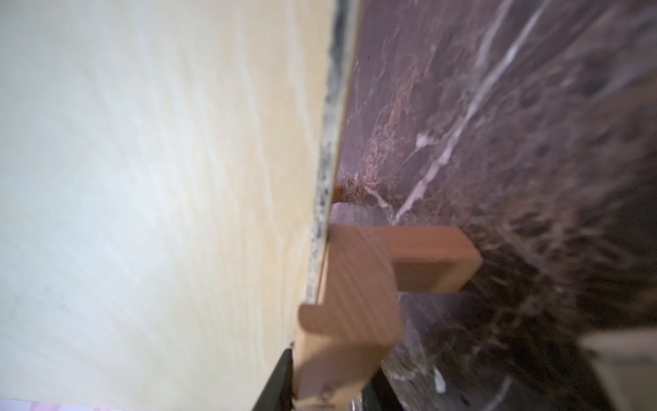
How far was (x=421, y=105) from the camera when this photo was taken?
0.314 feet

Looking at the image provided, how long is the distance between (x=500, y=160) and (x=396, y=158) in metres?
0.06

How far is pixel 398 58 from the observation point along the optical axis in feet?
0.37

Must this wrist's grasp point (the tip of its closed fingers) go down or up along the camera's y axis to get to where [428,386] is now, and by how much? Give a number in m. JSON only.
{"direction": "down", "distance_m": 0.021}

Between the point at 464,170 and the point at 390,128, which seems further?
the point at 390,128

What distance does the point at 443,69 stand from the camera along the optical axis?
83 millimetres

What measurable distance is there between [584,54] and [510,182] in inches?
1.06

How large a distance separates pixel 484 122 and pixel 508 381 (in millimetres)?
68

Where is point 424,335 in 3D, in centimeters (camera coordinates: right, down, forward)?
(4.2, 5.2, 9.9)

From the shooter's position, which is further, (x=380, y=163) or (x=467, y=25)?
(x=380, y=163)

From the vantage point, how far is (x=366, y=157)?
15.5cm

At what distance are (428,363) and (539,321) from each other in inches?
2.22

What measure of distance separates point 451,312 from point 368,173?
3.56 inches

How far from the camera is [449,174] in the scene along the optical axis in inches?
3.21

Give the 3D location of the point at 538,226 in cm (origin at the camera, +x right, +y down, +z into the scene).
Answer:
(5.0, 0.5, 5.4)

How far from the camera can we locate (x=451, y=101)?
0.262ft

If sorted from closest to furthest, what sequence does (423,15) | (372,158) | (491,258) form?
(491,258), (423,15), (372,158)

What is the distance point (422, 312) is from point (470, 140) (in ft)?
0.22

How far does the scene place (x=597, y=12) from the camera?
0.04 metres

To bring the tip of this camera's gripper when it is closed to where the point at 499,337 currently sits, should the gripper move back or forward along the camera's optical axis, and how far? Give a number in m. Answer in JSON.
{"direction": "back", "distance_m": 0.030}

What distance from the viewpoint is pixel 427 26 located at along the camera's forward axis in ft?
0.30

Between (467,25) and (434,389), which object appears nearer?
(467,25)

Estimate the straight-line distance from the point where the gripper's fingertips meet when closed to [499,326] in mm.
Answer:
60

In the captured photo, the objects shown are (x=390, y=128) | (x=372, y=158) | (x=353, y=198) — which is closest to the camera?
(x=390, y=128)

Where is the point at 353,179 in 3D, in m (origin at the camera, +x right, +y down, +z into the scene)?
(0.022, -0.020, 0.181)

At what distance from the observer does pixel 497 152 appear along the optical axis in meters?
0.06

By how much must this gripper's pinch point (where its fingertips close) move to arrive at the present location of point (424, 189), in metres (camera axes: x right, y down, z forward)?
(0.040, -0.057, 0.000)
